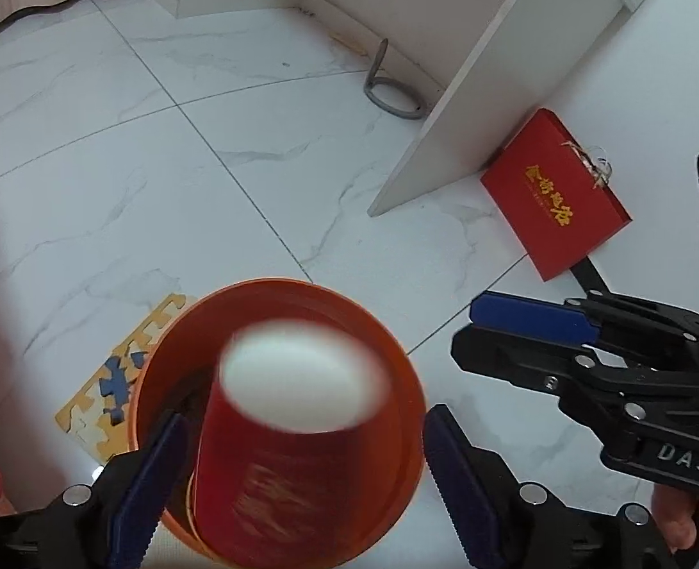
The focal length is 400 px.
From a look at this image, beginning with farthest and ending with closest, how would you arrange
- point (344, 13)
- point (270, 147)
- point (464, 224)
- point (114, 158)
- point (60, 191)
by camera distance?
point (344, 13) > point (464, 224) > point (270, 147) > point (114, 158) > point (60, 191)

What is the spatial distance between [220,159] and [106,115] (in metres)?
0.333

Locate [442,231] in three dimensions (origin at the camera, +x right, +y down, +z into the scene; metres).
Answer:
(0.230, -0.133, 0.954)

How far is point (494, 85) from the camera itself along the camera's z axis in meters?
0.656

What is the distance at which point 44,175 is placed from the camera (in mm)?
633

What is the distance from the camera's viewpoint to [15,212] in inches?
22.54

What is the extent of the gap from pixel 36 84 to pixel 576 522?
4.216 ft

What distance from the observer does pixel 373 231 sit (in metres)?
0.869

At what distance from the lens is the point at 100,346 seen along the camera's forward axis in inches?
21.37

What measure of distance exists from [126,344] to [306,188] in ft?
1.659

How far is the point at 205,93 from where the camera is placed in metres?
0.908

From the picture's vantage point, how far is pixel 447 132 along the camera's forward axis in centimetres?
72.8

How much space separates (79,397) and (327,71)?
1138 mm

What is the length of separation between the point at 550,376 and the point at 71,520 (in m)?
0.144

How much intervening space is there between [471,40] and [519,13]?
67.1 cm

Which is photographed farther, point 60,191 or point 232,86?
point 232,86

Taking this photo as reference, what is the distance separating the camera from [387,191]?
815 millimetres

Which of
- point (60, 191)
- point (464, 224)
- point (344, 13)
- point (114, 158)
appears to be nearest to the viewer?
point (60, 191)

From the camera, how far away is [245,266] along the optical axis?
0.712m

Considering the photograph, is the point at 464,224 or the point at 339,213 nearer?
the point at 339,213

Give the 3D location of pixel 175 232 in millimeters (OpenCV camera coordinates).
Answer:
(-324, -103, 691)

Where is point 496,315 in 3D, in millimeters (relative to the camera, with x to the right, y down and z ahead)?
(64, 12, 163)
